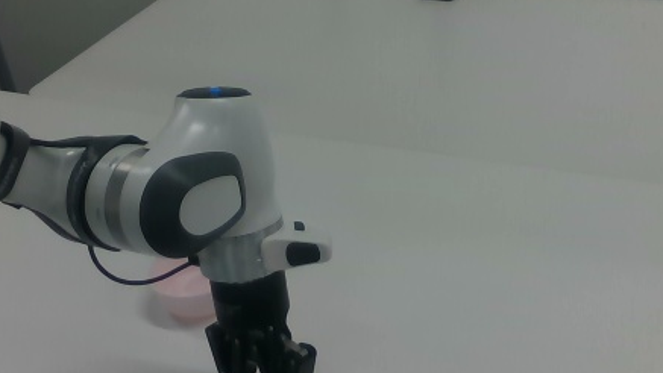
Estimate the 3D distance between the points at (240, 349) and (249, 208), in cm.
16.7
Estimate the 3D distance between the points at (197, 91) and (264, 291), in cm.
20.2
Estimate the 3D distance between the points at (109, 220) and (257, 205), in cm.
14.1
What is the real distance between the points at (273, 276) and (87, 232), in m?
0.186
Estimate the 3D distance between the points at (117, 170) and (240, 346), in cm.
24.6
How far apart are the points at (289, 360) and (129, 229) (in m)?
0.221
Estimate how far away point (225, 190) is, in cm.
79.3
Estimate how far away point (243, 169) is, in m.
0.829
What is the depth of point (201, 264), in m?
0.879
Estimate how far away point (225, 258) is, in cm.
85.5
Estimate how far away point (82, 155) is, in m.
0.820
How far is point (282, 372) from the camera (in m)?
0.924
